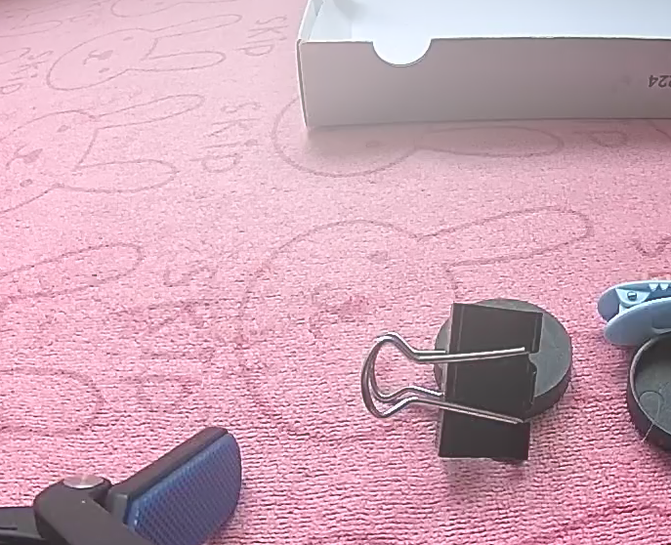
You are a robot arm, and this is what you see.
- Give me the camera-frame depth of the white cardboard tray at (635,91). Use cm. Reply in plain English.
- The camera sees the white cardboard tray at (635,91) at a depth of 25.1 centimeters.
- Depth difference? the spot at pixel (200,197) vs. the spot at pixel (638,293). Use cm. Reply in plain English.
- The additional distance from the camera to the spot at pixel (200,197), beyond the spot at pixel (638,293), is 8.1 centimeters.
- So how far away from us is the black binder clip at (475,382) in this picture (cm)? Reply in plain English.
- The black binder clip at (475,382) is at a depth of 15.1 centimeters.
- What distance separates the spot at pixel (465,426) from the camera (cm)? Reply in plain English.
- From the look of it, the spot at pixel (465,426) is 15.1 centimeters from the camera.
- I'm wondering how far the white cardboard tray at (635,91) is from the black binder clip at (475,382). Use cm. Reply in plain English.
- Between the black binder clip at (475,382) and the white cardboard tray at (635,91), the distance is 15.8 centimeters.
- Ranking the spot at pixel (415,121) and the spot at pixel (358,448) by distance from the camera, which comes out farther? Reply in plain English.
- Of the spot at pixel (415,121) and the spot at pixel (358,448), the one with the larger depth is the spot at pixel (415,121).
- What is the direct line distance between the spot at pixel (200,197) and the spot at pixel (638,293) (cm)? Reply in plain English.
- Measured point to point, the spot at pixel (200,197) and the spot at pixel (638,293) are 15.0 centimeters apart.
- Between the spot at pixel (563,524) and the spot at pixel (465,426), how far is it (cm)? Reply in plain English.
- A straight line from the spot at pixel (465,426) to the spot at pixel (563,524) would be 3.0 centimeters long.
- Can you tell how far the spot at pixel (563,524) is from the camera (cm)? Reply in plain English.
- Measured from the camera, the spot at pixel (563,524) is 14.1 centimeters away.
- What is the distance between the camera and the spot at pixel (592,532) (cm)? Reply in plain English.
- The spot at pixel (592,532) has a depth from the camera of 13.8 centimeters.
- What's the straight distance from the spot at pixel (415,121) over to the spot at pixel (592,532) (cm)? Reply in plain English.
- Measured point to point, the spot at pixel (415,121) and the spot at pixel (592,532) are 17.4 centimeters apart.
